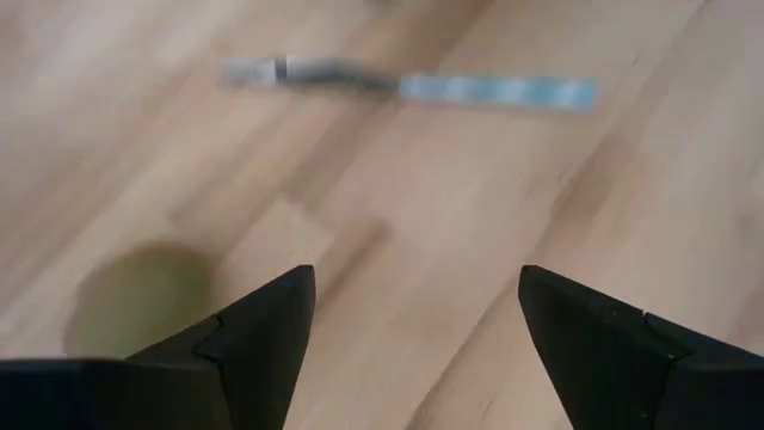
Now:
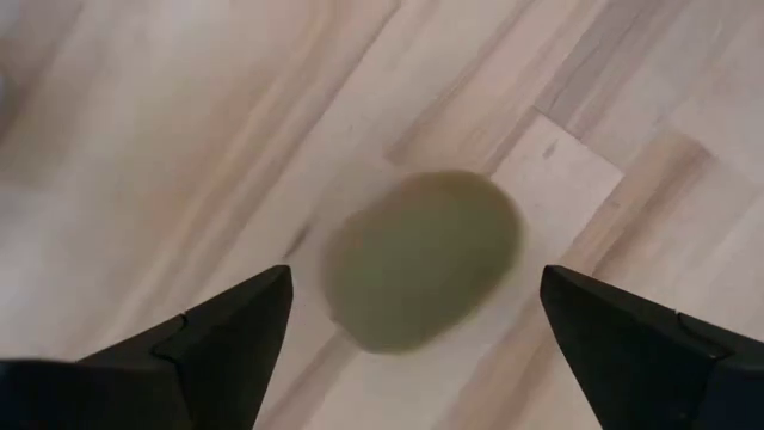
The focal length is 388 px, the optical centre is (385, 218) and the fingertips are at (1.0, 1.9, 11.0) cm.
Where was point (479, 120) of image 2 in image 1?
[237, 196]
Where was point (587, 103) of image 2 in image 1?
[317, 183]
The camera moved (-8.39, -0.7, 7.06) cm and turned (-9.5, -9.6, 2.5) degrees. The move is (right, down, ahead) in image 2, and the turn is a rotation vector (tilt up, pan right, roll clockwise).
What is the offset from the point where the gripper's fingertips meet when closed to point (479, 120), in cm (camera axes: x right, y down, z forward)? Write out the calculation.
In image 1: (237, 196)
Lens distortion: small
Corrected for the turn = (237, 196) rotated by (9.5, 9.6, -2.5) degrees = (303, 138)
Parallax in x = 303 - 479 = -176 px
Pixels from centre = 303 - 385 = -82 px
Depth = (focal length * move right - pixels from centre * move ahead) / parallax = (388 * (-8.39) - (-82) * 7.06) / (-176) = (-3255.32 - (-578.92)) / (-176) = -2676.4 / (-176) = 15.2 cm
Right of the camera = (x - centre x) * depth / focal length = (479 - 385) * 15.2 / 388 = 3.7 cm
Down from the camera = (y - centre y) * depth / focal length = (120 - 218) * 15.2 / 388 = -3.8 cm
From the fingertips = (right, down, depth) - fingertips = (3.7, -3.8, 15.2) - (1.0, 1.9, 11.0) = (2.7, -5.7, 4.2) cm
Between the fingers? no
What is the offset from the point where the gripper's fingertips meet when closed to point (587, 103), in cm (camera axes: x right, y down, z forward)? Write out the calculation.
In image 1: (317, 183)
Lens distortion: small
Corrected for the turn = (317, 183) rotated by (9.5, 9.6, -2.5) degrees = (379, 119)
Parallax in x = 379 - 587 = -208 px
Pixels from centre = 379 - 385 = -6 px
Depth = (focal length * move right - pixels from centre * move ahead) / parallax = (388 * (-8.39) - (-6) * 7.06) / (-208) = (-3255.32 - (-42.36)) / (-208) = -3212.96 / (-208) = 15.4 cm
Right of the camera = (x - centre x) * depth / focal length = (587 - 385) * 15.4 / 388 = 8.0 cm
Down from the camera = (y - centre y) * depth / focal length = (103 - 218) * 15.4 / 388 = -4.6 cm
From the fingertips = (right, down, depth) - fingertips = (8.0, -4.6, 15.4) - (1.0, 1.9, 11.0) = (7.0, -6.5, 4.4) cm
Between the fingers? no
